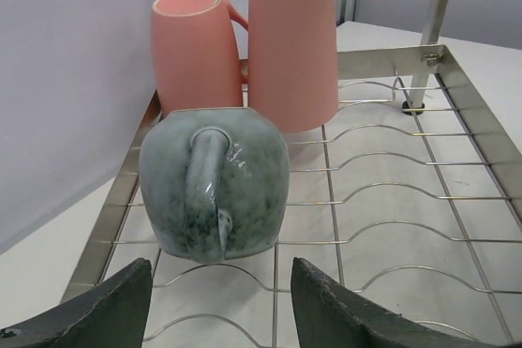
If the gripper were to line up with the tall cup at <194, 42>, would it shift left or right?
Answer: Left
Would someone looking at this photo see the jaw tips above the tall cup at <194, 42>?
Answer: No
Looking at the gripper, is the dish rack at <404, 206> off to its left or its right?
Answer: Right
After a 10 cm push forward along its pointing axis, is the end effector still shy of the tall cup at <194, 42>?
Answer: Yes
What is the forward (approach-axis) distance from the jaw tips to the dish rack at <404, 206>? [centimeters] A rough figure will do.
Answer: ~14 cm
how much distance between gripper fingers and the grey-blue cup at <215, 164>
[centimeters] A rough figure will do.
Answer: ~5 cm
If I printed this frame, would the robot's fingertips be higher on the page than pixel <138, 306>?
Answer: Yes
